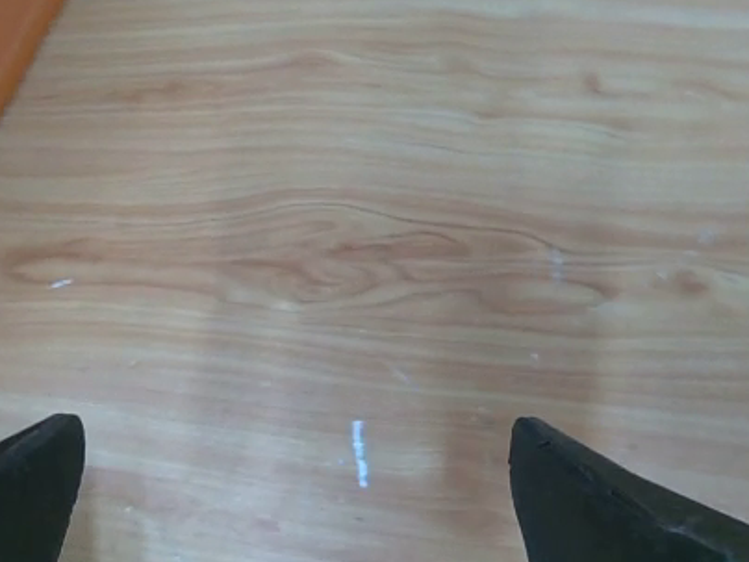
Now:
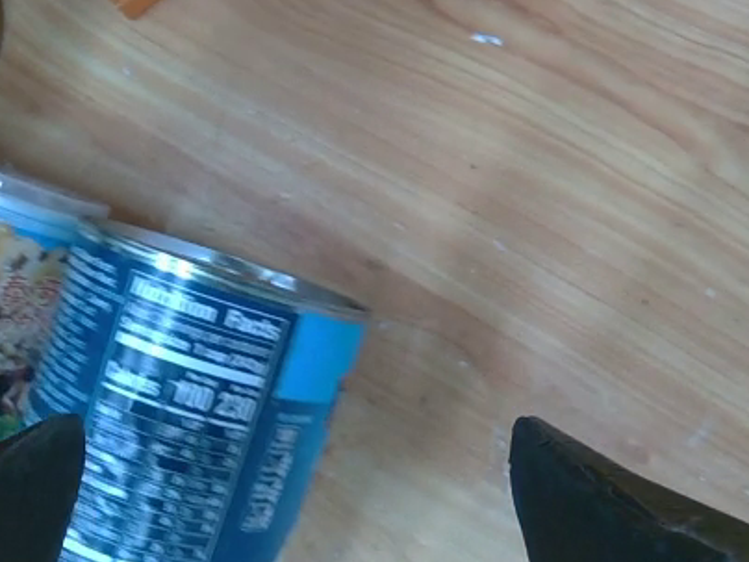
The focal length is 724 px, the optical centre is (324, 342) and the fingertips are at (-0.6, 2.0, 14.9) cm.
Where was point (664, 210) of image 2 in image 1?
[210, 340]
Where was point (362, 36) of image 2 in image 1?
out of view
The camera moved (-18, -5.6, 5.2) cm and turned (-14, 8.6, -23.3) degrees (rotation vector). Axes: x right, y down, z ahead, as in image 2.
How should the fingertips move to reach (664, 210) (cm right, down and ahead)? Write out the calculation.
Same point in image 1: (210, 340)
Lens distortion: small
Without the rotation = (210, 340) rotated by (14, -8.6, 23.3) degrees = (139, 88)
Disparity in x = 139 - 664 = -525 px
Pixels from centre = 139 - 324 = -185 px
Depth = (focal length · move right - pixels from centre · move ahead) / disparity = (724 · (-18) - (-185) · 5.2) / (-525) = (-13032 - (-962)) / (-525) = -12070 / (-525) = 23.0 cm
Right of the camera = (x - centre x) · depth / focal length = (664 - 324) · 23.0 / 724 = 10.8 cm
Down from the camera = (y - centre y) · depth / focal length = (210 - 342) · 23.0 / 724 = -4.2 cm
Offset = (right, down, depth) - fingertips = (10.8, -4.2, 23.0) - (-0.6, 2.0, 14.9) = (11.4, -6.2, 8.1) cm
Is that point where the fingertips would close? no
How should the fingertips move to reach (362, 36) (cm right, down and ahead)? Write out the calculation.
Same point in image 1: out of view, so can't triangulate
Depth ≈ 23.6 cm
Right of the camera = (x - centre x) · depth / focal length = (362 - 324) · 23.6 / 724 = 1.2 cm
Down from the camera = (y - centre y) · depth / focal length = (36 - 342) · 23.6 / 724 = -10.0 cm
Offset = (right, down, depth) - fingertips = (1.2, -10.0, 23.6) - (-0.6, 2.0, 14.9) = (1.8, -12.0, 8.7) cm
Is that point where the fingertips would close? no
